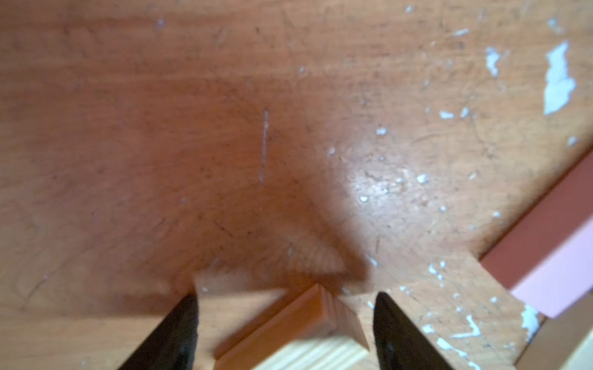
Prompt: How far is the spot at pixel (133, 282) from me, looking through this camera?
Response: 85mm

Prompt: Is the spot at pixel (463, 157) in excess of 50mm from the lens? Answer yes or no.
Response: Yes

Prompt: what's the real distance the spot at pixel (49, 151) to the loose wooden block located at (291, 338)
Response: 91mm

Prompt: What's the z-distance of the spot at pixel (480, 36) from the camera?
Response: 66mm

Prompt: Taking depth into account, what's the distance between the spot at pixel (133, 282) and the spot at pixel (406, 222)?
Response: 97mm

